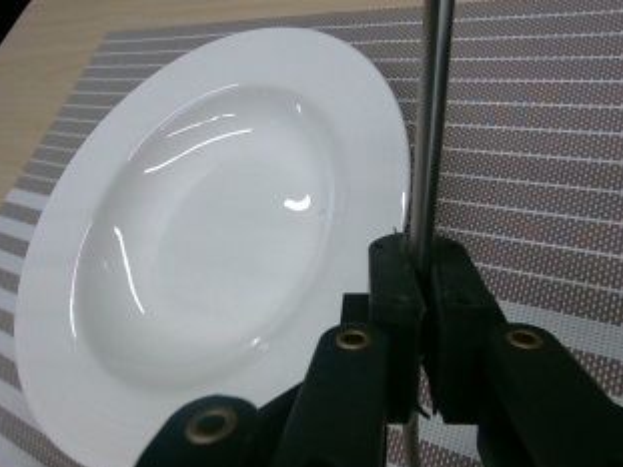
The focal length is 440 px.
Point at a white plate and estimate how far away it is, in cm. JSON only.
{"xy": [229, 195], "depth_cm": 22.7}
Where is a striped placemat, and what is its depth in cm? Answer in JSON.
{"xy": [619, 185], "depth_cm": 16.5}
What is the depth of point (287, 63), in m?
0.214
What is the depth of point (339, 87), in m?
0.194
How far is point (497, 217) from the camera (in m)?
0.177
